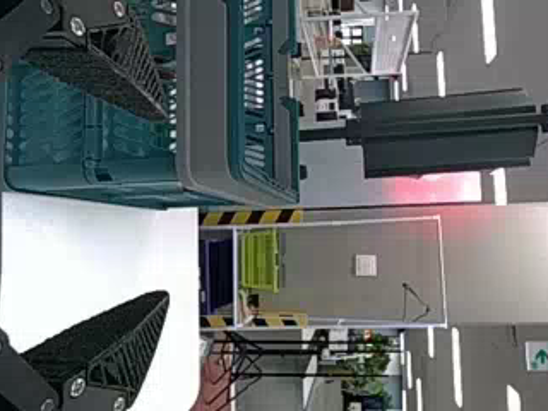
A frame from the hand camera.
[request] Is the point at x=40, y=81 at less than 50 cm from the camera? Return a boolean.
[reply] true
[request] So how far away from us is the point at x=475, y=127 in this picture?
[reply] ~142 cm
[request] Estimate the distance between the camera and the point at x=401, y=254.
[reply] ~218 cm
